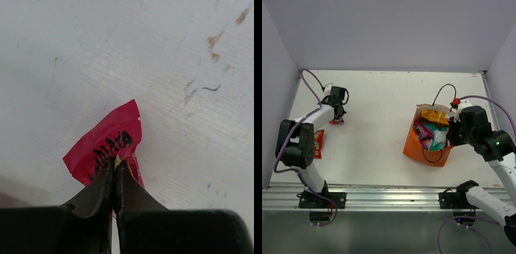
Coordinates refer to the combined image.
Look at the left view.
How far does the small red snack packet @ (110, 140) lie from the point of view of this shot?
roughly 14.6 centimeters
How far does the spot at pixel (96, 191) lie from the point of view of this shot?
roughly 8.8 centimeters
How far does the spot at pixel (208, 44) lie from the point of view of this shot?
roughly 17.5 centimeters
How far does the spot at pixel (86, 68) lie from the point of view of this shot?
roughly 18.3 centimeters
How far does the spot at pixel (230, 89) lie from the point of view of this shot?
roughly 17.8 centimeters
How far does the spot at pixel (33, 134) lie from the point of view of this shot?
roughly 19.3 centimeters
